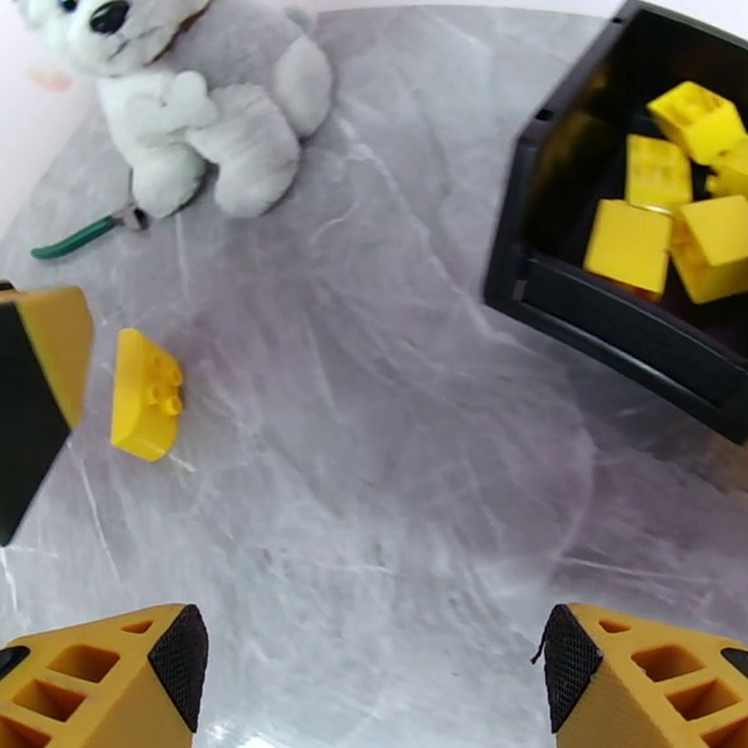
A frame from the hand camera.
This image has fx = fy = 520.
(1) Does the black container near (717, 357) appear on the right-hand side relative to the gripper?
Solution: Yes
(2) gripper pushed 17 cm where it points... still short of the yellow brick near (724, 247)?
Solution: No
(3) Forward gap along the tool axis between gripper tips and the black container near (717, 357) (cm)? Just the number.
Solution: 7.4
(4) Is the yellow lego near (149, 375) found on the right side of the jaws from the camera's view?
Solution: No
(5) Would moving the gripper 30 cm in its pointing direction leave it still before the yellow lego near (149, 375)?
Solution: No
(6) The yellow brick near (724, 247) is on the left or the right of the end effector?
Solution: right
(7) What up/down adjustment of the end effector, in its own frame, centers it on the black container near (717, 357) (cm)?
Solution: 2.4 up
